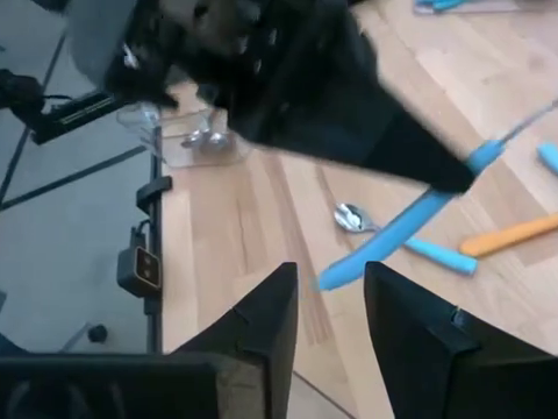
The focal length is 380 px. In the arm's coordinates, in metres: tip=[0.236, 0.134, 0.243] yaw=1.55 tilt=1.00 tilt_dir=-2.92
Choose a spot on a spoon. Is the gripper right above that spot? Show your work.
Spoon: pixel (352, 217)
Going straight down, the gripper lands at: (415, 400)
Error right in the image ≈ -0.035 m
Error up in the image ≈ 0.184 m
Image right, in the arm's axes = (cos(yaw), sin(yaw)) = (cos(1.55), sin(1.55)) = (0.021, 1.000)
Image up, in the arm's axes = (-sin(yaw), cos(yaw)) = (-1.000, 0.021)
Move = error right × image right + error up × image up = -0.035 × (0.021, 1.000) + 0.184 × (-1.000, 0.021) = (-0.185, -0.031) m
New position = tip + move = (0.236, 0.134) + (-0.185, -0.031) = (0.051, 0.103) m
Distance to move = √((-0.185)² + (-0.031)²) = 0.188 m
Lined up (within 0.02 m)? 0.188 ≥ 0.02, so no
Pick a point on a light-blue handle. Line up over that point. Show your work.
Light-blue handle: pixel (553, 158)
Going straight down, the gripper lands at: (415, 400)
Error right in the image ≈ 0.176 m
Error up in the image ≈ 0.217 m
Image right, in the arm's axes = (cos(yaw), sin(yaw)) = (cos(1.55), sin(1.55)) = (0.021, 1.000)
Image up, in the arm's axes = (-sin(yaw), cos(yaw)) = (-1.000, 0.021)
Move = error right × image right + error up × image up = 0.176 × (0.021, 1.000) + 0.217 × (-1.000, 0.021) = (-0.213, 0.181) m
New position = tip + move = (0.236, 0.134) + (-0.213, 0.181) = (0.023, 0.315) m
Distance to move = √((-0.213)² + 0.181²) = 0.280 m
Lined up already (within 0.02 m)? 0.280 ≥ 0.02, so no
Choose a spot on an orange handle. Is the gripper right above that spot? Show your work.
Orange handle: pixel (481, 244)
Going straight down, the gripper lands at: (415, 400)
Error right in the image ≈ 0.084 m
Error up in the image ≈ 0.132 m
Image right, in the arm's axes = (cos(yaw), sin(yaw)) = (cos(1.55), sin(1.55)) = (0.021, 1.000)
Image up, in the arm's axes = (-sin(yaw), cos(yaw)) = (-1.000, 0.021)
Move = error right × image right + error up × image up = 0.084 × (0.021, 1.000) + 0.132 × (-1.000, 0.021) = (-0.130, 0.087) m
New position = tip + move = (0.236, 0.134) + (-0.130, 0.087) = (0.106, 0.221) m
Distance to move = √((-0.130)² + 0.087²) = 0.156 m
Lined up (within 0.02 m)? 0.156 ≥ 0.02, so no
